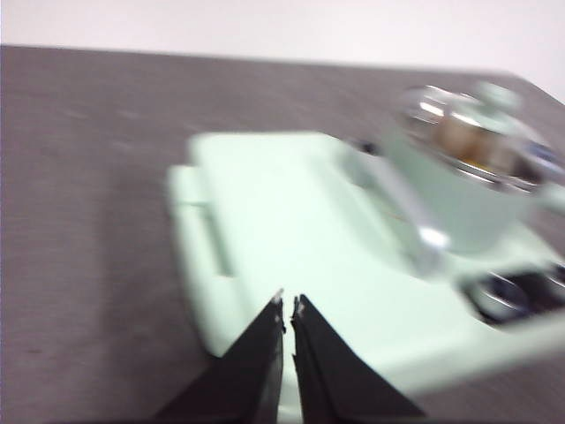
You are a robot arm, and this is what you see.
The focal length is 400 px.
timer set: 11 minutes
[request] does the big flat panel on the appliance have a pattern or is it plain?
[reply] it looks plain and smooth, with no visible pattern.
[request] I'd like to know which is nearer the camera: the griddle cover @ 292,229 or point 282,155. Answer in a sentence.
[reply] The griddle cover @ 292,229 is nearer the lens.
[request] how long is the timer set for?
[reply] it's set for 11 minutes.
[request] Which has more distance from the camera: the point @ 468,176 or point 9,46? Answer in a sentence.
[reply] I'd go with point 9,46.
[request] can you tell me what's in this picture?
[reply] it's a blurry close-up of a pale mint green appliance with a flat top and a round pot-like part, sitting on a dark brownish surface, with dark gripper fingers at the bottom.
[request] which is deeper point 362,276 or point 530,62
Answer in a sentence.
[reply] Point 530,62 is the farther one.
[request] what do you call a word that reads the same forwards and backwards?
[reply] a palindrome
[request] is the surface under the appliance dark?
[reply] yes, it's dark brownish
